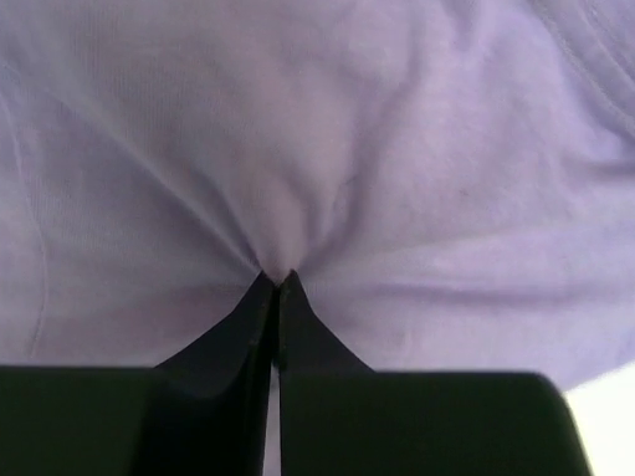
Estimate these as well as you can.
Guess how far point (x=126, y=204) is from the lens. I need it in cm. The camera is 12.5 centimetres from point (x=126, y=204).
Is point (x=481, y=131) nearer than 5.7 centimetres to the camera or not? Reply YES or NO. NO
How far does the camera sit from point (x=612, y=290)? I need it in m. 0.159 metres or so.
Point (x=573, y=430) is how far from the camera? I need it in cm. It's roughly 3.3 centimetres from the lens.
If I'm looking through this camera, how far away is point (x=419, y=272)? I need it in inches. Point (x=419, y=272) sits about 5.8 inches away.
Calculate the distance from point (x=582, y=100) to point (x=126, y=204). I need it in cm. It comes to 12.2 centimetres.
